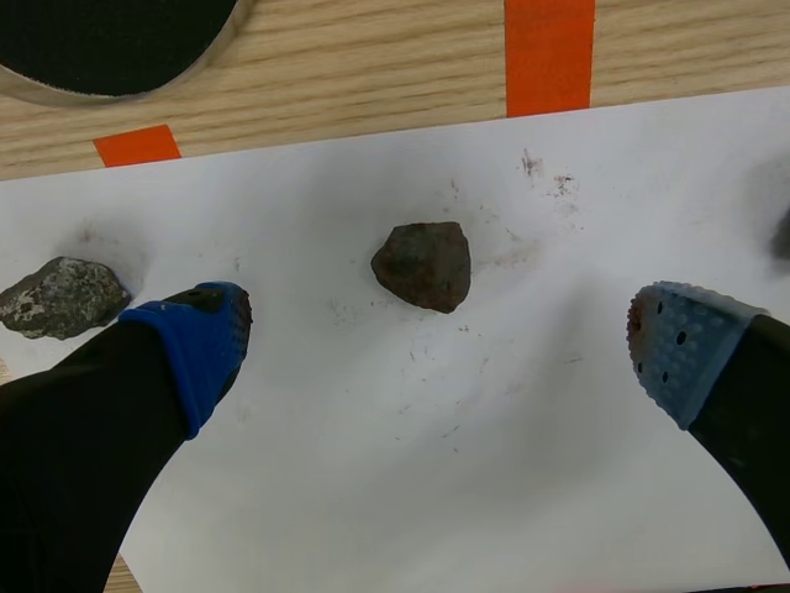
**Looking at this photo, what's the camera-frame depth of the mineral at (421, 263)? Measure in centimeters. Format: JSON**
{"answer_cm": 11.8}

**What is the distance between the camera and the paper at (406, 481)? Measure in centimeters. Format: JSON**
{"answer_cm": 17.7}

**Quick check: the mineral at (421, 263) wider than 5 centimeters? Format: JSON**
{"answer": false}

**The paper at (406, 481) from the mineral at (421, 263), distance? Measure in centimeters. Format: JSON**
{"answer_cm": 9.5}

